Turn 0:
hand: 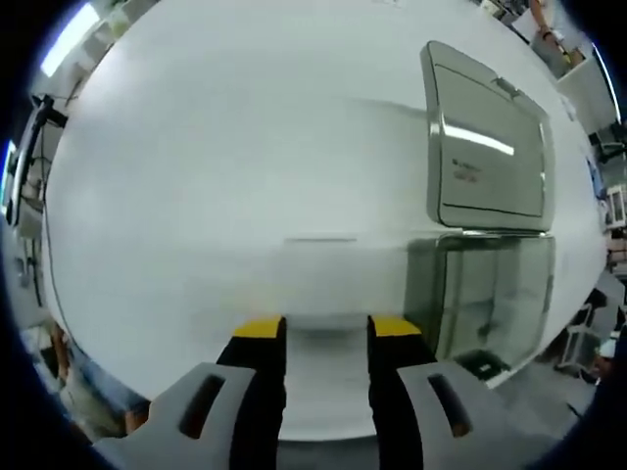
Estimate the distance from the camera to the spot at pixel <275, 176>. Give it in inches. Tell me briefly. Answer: 5.4in or so.
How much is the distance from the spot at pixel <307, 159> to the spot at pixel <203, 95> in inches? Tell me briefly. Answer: Just about 4.8in.
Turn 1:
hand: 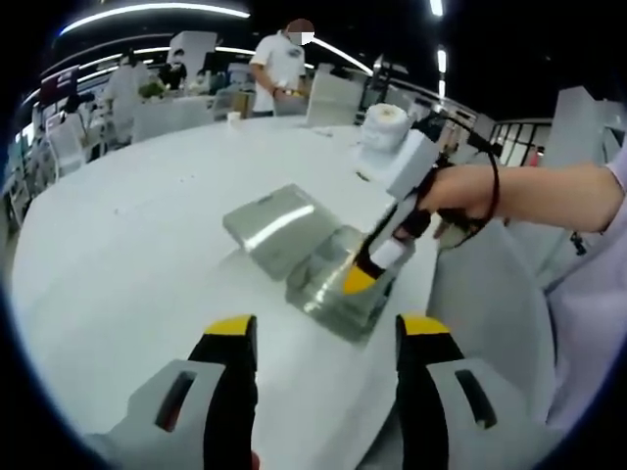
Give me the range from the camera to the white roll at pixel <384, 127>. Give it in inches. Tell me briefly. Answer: Roughly 5.9in from the viewpoint.
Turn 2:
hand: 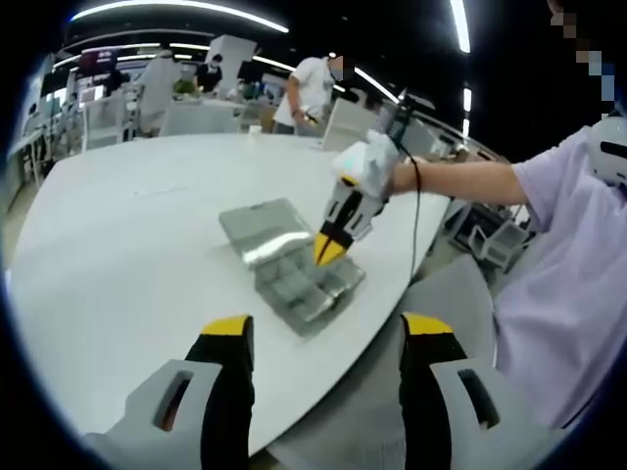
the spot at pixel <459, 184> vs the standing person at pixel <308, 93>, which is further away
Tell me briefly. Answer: My answer is the standing person at pixel <308, 93>.
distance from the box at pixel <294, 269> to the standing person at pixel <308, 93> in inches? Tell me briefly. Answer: 65.0in or so.
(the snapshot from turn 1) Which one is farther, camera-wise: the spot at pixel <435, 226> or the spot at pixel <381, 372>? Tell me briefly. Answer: It's the spot at pixel <435, 226>.
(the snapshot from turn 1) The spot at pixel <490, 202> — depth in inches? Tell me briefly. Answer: Its depth is about 5.6in.
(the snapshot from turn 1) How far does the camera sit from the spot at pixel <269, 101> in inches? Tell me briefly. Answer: It's about 52.6in away.
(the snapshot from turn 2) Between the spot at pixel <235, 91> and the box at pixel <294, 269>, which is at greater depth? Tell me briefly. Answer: My answer is the spot at pixel <235, 91>.
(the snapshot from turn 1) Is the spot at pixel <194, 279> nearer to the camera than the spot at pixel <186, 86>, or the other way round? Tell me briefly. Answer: The spot at pixel <194, 279> sits closer.
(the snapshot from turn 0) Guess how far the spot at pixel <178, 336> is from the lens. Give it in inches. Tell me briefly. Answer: 4.8in or so.
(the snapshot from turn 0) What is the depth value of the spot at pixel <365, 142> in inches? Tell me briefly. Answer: Maybe 5.6in.
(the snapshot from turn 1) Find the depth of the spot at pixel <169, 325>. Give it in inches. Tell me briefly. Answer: 7.3in.
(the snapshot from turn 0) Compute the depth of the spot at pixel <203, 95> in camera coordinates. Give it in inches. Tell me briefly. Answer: Roughly 5.5in.
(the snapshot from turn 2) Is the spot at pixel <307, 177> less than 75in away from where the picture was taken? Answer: yes
